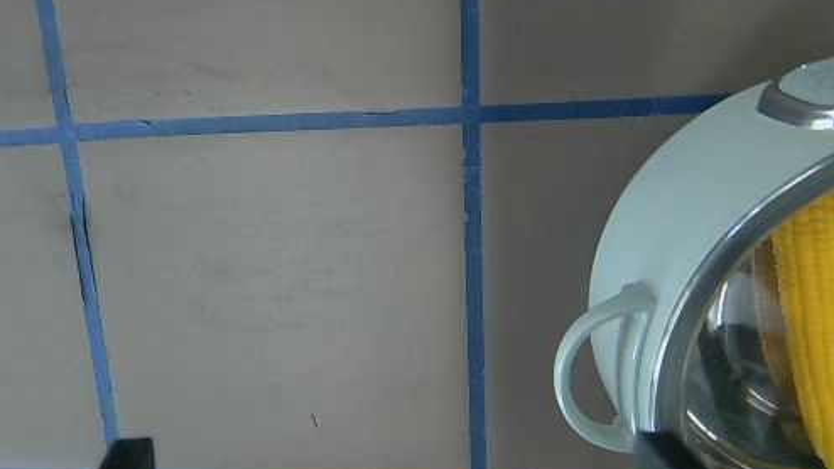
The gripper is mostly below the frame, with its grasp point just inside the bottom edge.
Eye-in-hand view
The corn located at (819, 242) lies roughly 27.5 centimetres from the fingertips.
